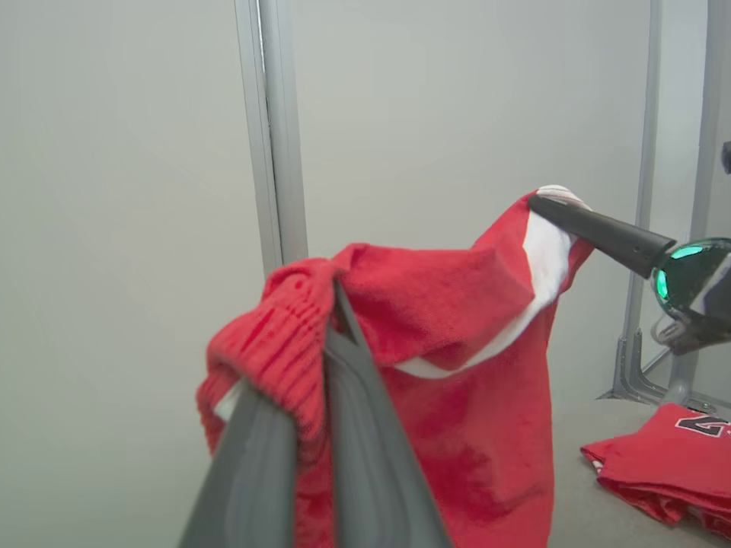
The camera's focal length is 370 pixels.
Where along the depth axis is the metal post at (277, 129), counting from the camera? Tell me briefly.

The camera sees the metal post at (277, 129) at a depth of 454 mm.

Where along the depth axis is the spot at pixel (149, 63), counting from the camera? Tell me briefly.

The camera sees the spot at pixel (149, 63) at a depth of 358 mm.

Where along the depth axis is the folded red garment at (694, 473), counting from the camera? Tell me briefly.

The camera sees the folded red garment at (694, 473) at a depth of 447 mm.

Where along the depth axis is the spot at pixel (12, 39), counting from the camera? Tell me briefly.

The camera sees the spot at pixel (12, 39) at a depth of 290 mm.

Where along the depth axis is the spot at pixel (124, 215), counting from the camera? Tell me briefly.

The camera sees the spot at pixel (124, 215) at a depth of 368 mm.

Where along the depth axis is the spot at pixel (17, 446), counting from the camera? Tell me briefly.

The camera sees the spot at pixel (17, 446) at a depth of 344 mm.

